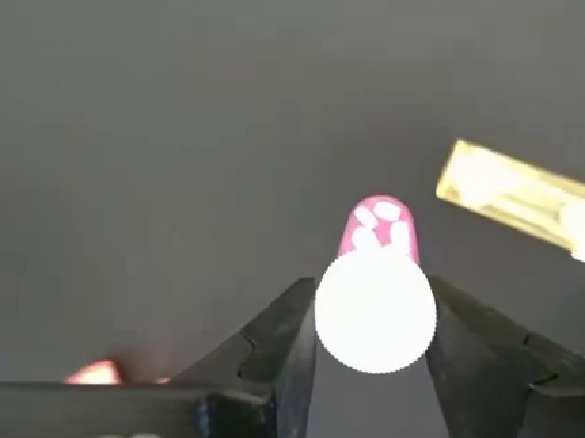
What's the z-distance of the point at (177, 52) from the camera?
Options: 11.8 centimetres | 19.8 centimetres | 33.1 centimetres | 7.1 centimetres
19.8 centimetres
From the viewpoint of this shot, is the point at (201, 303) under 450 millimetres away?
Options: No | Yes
Yes
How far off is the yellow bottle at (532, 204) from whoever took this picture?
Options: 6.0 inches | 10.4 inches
6.0 inches
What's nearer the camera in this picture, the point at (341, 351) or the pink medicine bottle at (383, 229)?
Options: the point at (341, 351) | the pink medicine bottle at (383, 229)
the point at (341, 351)
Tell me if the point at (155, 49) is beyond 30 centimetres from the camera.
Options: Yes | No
No
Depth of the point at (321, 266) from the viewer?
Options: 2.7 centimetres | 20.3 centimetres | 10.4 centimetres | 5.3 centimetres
20.3 centimetres
